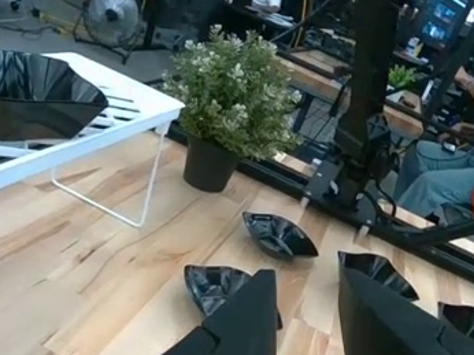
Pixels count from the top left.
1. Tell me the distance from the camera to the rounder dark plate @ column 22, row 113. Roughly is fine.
28 centimeters
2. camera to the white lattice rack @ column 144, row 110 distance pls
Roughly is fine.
42 centimeters
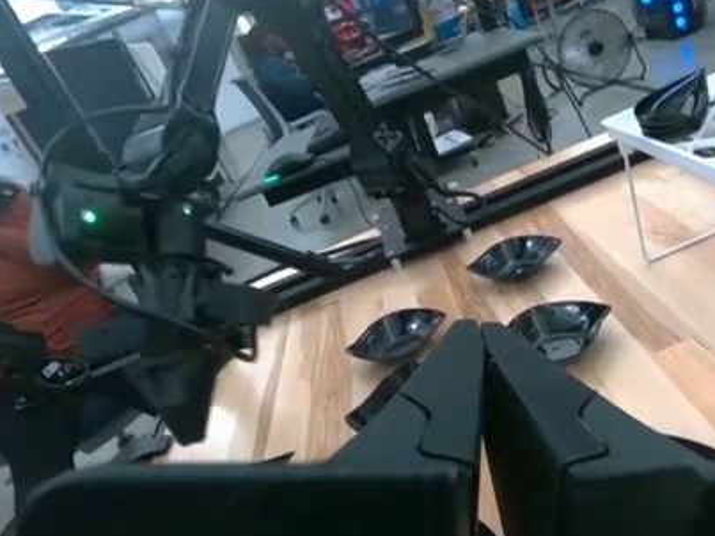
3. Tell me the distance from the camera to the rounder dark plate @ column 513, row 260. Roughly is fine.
67 centimeters
